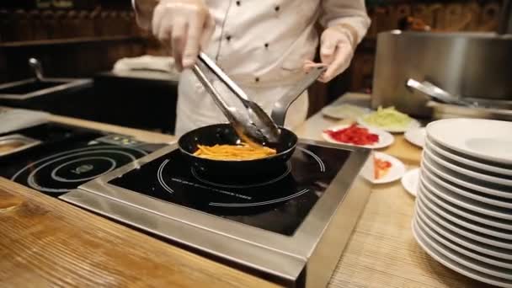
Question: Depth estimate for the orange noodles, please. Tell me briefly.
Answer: Somewhere near 96.8 cm.

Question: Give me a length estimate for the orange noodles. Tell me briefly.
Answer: My estimate is 15.3 cm.

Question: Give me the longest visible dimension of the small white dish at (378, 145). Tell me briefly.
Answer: Estimated 20.8 cm.

